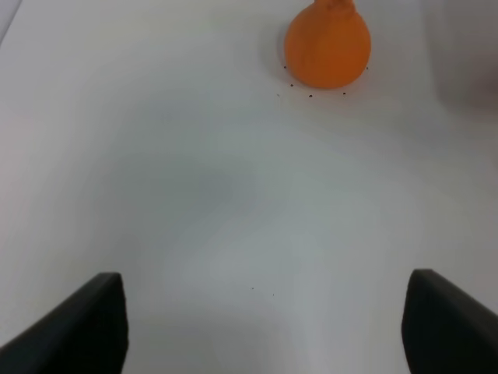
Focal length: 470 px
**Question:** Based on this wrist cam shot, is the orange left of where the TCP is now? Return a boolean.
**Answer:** False

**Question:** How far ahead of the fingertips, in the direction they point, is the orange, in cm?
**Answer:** 33.9

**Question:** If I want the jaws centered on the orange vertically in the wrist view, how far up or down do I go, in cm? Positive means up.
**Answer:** 2.7

